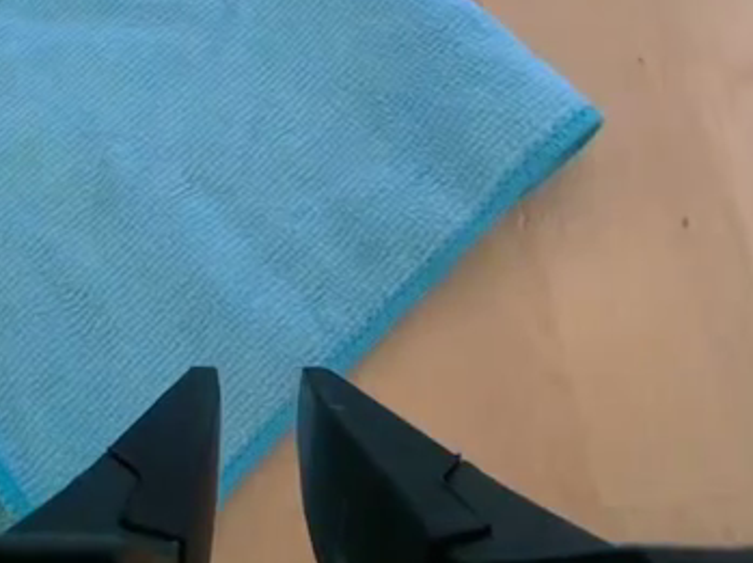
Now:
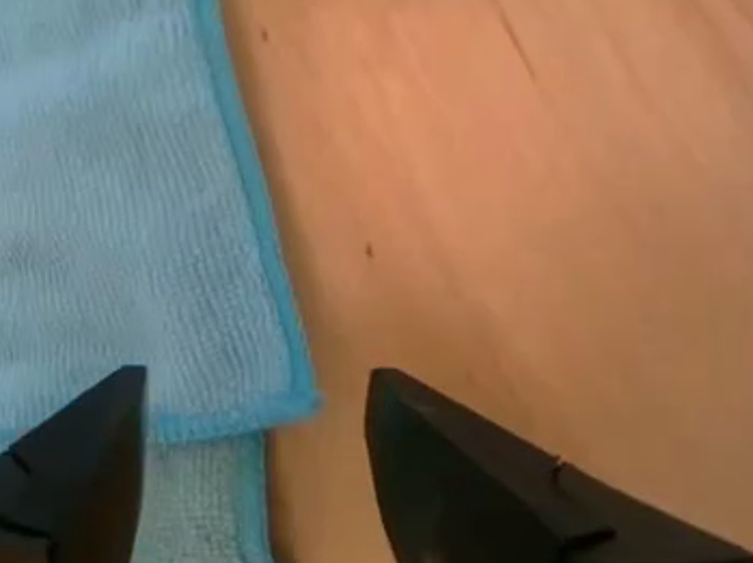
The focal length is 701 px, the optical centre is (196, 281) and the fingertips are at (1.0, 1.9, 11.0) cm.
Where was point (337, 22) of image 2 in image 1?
[699, 73]
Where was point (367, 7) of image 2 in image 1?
[725, 69]
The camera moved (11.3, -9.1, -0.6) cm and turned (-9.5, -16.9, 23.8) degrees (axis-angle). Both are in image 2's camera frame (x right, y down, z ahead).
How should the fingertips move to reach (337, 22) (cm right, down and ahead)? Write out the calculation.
In image 1: (699, 73)
Lens distortion: small
Without the rotation = (699, 73) rotated by (9.5, 16.9, -23.8) degrees = (958, -484)
Disparity in x = 958 - 337 = 621 px
Pixels from centre = 958 - 196 = 762 px
Depth = (focal length · move right - pixels from centre · move ahead) / disparity = (701 · 11.3 - 762 · (-0.6)) / 621 = (7921.3 - (-457.2)) / 621 = 8378.5 / 621 = 13.5 cm
Right of the camera = (x - centre x) · depth / focal length = (337 - 196) · 13.5 / 701 = 2.7 cm
Down from the camera = (y - centre y) · depth / focal length = (22 - 281) · 13.5 / 701 = -5.0 cm
Offset = (right, down, depth) - fingertips = (2.7, -5.0, 13.5) - (1.0, 1.9, 11.0) = (1.7, -6.9, 2.5) cm
Between the fingers? no
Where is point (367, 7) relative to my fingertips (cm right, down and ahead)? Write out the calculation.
In image 1: (725, 69)
Lens distortion: small
Without the rotation = (725, 69) rotated by (9.5, 16.9, -23.8) degrees = (1003, -518)
Disparity in x = 1003 - 367 = 636 px
Pixels from centre = 1003 - 196 = 807 px
Depth = (focal length · move right - pixels from centre · move ahead) / disparity = (701 · 11.3 - 807 · (-0.6)) / 636 = (7921.3 - (-484.2)) / 636 = 8405.5 / 636 = 13.2 cm
Right of the camera = (x - centre x) · depth / focal length = (367 - 196) · 13.2 / 701 = 3.2 cm
Down from the camera = (y - centre y) · depth / focal length = (7 - 281) · 13.2 / 701 = -5.2 cm
Offset = (right, down, depth) - fingertips = (3.2, -5.2, 13.2) - (1.0, 1.9, 11.0) = (2.2, -7.1, 2.2) cm
Between the fingers? no
